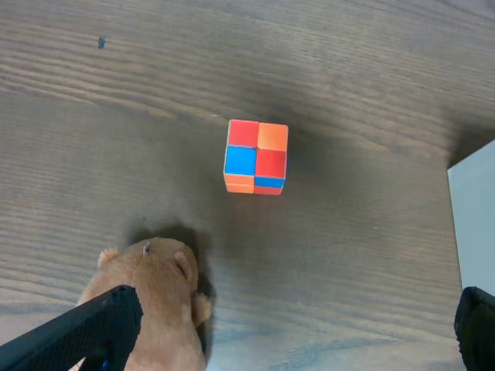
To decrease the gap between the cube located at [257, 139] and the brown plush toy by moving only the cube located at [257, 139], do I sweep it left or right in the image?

left

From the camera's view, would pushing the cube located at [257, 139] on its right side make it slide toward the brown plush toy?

yes

